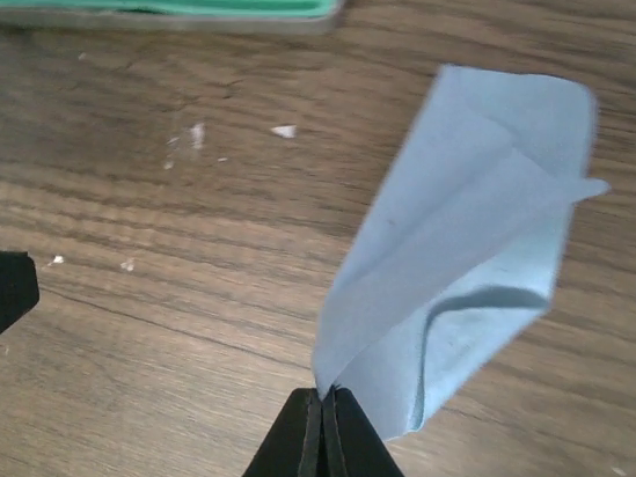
### distance camera point (444, 23)
17 cm

### Checking: how far is point (621, 430) from my camera right now?
17 cm

### How far back from the lens is point (300, 305)?
19 cm

### Can you tell me whether point (348, 400) or point (570, 100) is closer to the camera?
point (348, 400)

### Point (107, 329) from point (621, 430), distance?
21 cm

### Camera distance of point (107, 329)?
20 cm

### How far would I have to move to get from point (348, 400) to point (300, 305) in a straight line?
10 cm

